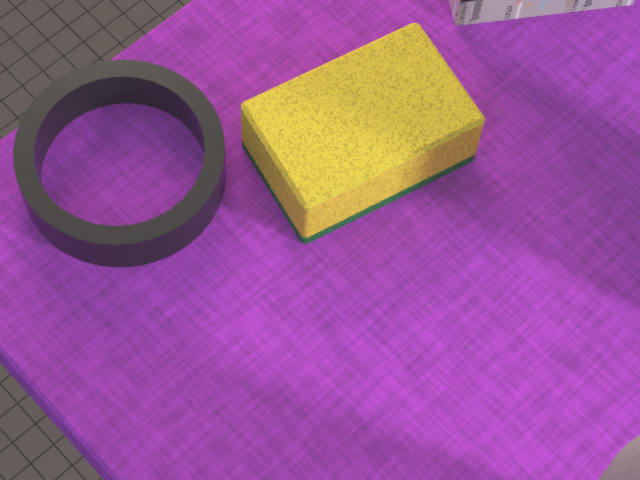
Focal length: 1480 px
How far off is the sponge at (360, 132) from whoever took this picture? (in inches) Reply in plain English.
25.7 inches, roughly.
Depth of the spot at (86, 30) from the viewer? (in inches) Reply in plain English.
The depth is 67.3 inches.
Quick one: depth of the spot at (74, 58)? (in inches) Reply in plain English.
The spot at (74, 58) sits about 66.6 inches away.
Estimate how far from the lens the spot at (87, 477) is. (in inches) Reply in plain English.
Maybe 58.4 inches.
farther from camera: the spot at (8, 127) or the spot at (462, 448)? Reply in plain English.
That would be the spot at (8, 127).
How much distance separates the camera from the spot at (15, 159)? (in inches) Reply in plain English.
Maybe 25.9 inches.
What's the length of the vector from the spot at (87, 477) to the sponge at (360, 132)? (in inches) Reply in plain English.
Around 35.9 inches, point to point.
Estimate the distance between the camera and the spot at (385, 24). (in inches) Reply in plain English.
Maybe 28.5 inches.
